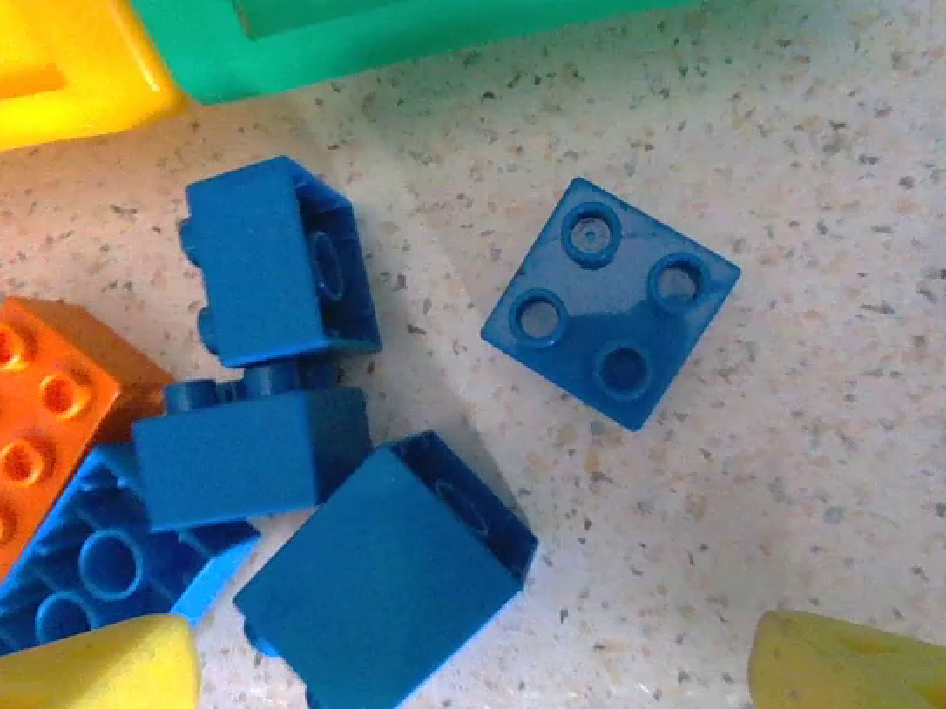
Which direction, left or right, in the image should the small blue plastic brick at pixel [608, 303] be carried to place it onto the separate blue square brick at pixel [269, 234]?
left
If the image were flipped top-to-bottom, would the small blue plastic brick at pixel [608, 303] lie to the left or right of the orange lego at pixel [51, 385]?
right
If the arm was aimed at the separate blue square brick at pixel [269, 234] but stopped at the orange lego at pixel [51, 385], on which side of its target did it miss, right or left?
left
